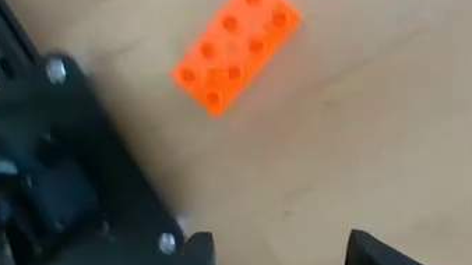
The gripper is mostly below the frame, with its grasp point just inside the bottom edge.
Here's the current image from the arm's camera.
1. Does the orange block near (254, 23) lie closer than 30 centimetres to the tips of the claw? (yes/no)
Yes
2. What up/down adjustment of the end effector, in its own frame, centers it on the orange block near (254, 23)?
Up 5.1 centimetres
